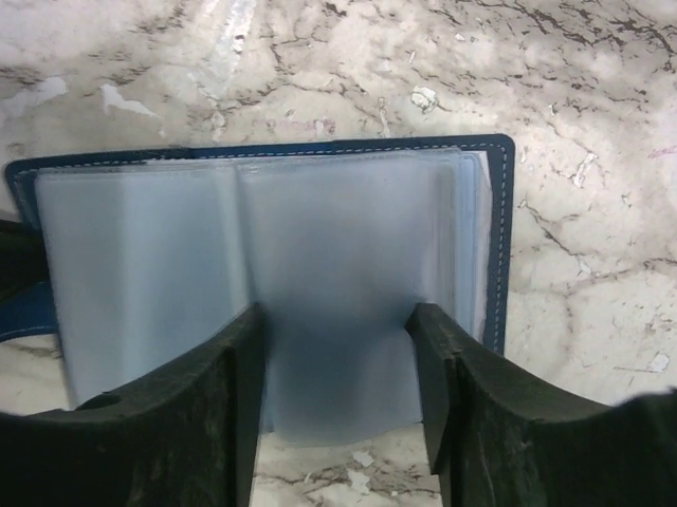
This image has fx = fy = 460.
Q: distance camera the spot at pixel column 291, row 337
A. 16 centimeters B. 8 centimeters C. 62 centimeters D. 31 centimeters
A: A
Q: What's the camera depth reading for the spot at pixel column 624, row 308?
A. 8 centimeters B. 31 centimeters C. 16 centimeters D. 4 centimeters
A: C
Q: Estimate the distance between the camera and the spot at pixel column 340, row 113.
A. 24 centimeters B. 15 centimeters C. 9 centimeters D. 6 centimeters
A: B
